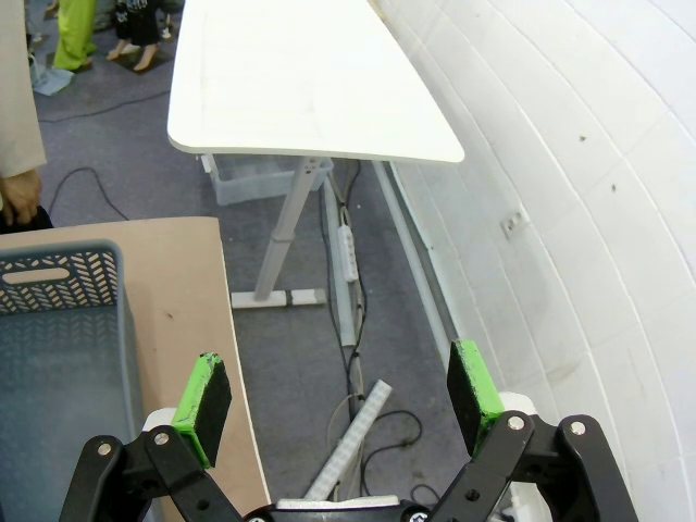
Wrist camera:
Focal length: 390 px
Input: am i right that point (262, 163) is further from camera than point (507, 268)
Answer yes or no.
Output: yes
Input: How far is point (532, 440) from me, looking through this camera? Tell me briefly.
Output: Roughly 9cm.
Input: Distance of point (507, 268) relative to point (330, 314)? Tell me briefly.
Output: About 69cm, straight-line.
